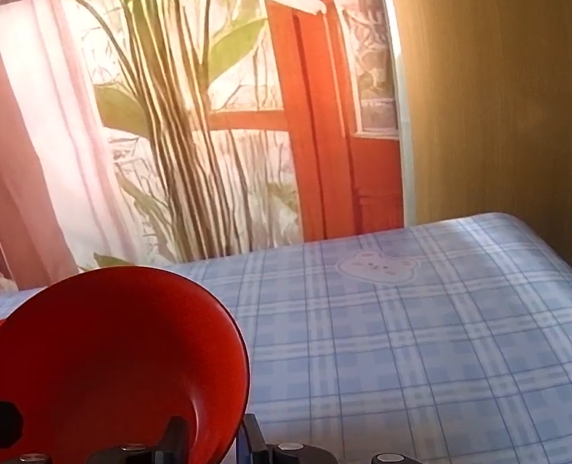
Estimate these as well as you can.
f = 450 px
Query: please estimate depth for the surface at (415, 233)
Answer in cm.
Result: 42.7
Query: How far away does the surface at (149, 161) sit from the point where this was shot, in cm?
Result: 47.2
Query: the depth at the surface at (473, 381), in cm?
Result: 24.1
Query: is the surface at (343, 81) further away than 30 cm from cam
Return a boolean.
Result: True
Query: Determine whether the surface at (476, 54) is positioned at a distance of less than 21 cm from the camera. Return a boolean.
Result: False
